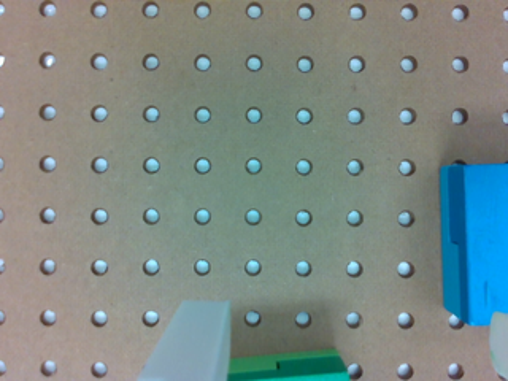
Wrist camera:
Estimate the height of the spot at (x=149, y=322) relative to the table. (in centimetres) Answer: 0.0
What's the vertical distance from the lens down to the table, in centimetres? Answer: 23.4
